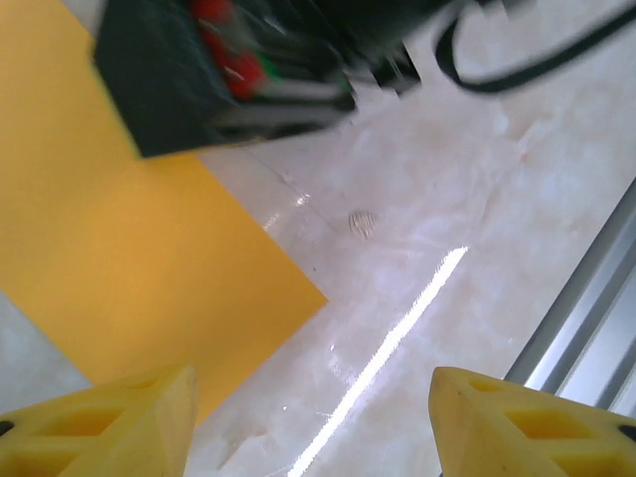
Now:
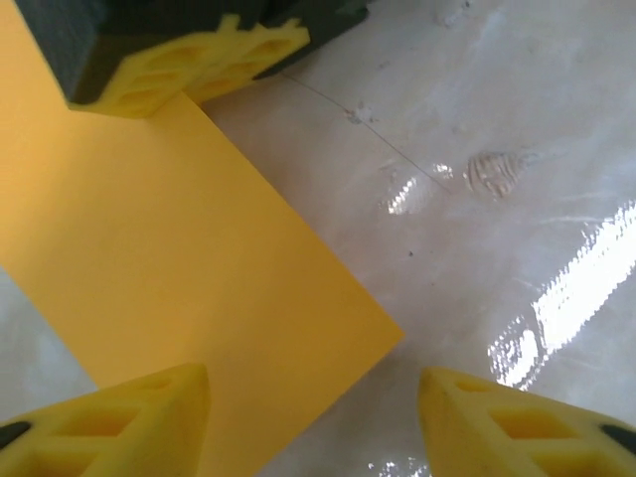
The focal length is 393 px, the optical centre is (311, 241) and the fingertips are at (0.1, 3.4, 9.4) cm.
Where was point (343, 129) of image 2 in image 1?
[275, 186]
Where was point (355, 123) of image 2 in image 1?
[282, 183]
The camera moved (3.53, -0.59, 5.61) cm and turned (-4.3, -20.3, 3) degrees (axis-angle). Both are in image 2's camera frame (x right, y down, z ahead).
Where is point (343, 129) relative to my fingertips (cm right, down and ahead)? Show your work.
Match in image 1: (275, 186)
Lens distortion: small
Without the rotation = (275, 186) rotated by (4.3, 20.3, -3) degrees = (413, 151)
Parallax in x = 413 - 343 = 70 px
Pixels from centre = 413 - 311 = 102 px
Depth = (focal length × move right - pixels from centre × move ahead) / parallax = (393 × 3.53 - 102 × 5.61) / 70 = (1387.29 - 572.22) / 70 = 815.07 / 70 = 11.6 cm
Right of the camera = (x - centre x) × depth / focal length = (343 - 311) × 11.6 / 393 = 0.9 cm
Down from the camera = (y - centre y) × depth / focal length = (129 - 241) × 11.6 / 393 = -3.3 cm
Offset = (right, down, depth) - fingertips = (0.9, -3.3, 11.6) - (0.1, 3.4, 9.4) = (0.8, -6.7, 2.2) cm
Between the fingers? no
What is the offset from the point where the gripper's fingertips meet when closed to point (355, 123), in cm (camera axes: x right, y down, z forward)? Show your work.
Match in image 1: (282, 183)
Lens distortion: small
Without the rotation = (282, 183) rotated by (4.3, 20.3, -3) degrees = (421, 147)
Parallax in x = 421 - 355 = 66 px
Pixels from centre = 421 - 311 = 110 px
Depth = (focal length × move right - pixels from centre × move ahead) / parallax = (393 × 3.53 - 110 × 5.61) / 66 = (1387.29 - 617.1) / 66 = 770.19 / 66 = 11.7 cm
Right of the camera = (x - centre x) × depth / focal length = (355 - 311) × 11.7 / 393 = 1.3 cm
Down from the camera = (y - centre y) × depth / focal length = (123 - 241) × 11.7 / 393 = -3.5 cm
Offset = (right, down, depth) - fingertips = (1.3, -3.5, 11.7) - (0.1, 3.4, 9.4) = (1.2, -6.9, 2.3) cm
Between the fingers? no
